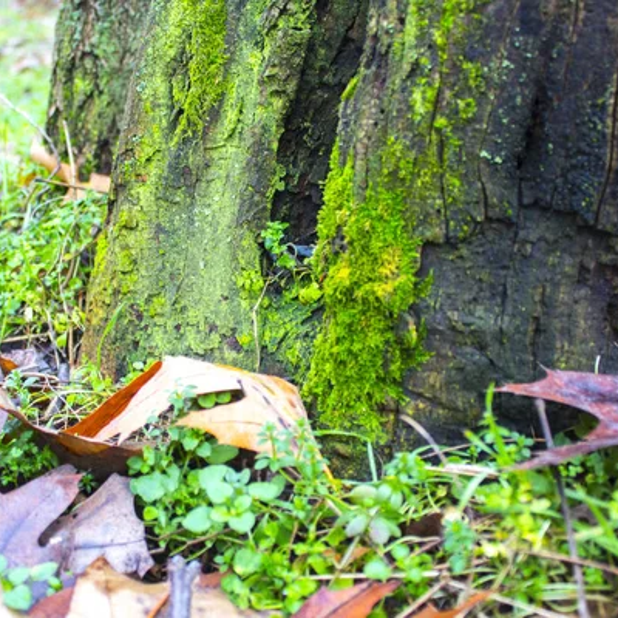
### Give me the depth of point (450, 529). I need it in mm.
Depth: 451 millimeters.

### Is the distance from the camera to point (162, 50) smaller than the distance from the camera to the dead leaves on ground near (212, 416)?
no

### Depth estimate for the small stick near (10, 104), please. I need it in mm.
The small stick near (10, 104) sits about 738 millimeters away.

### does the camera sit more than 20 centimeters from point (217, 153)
yes

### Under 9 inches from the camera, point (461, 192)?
no

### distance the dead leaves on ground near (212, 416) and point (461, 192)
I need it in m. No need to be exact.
0.15 meters or so.

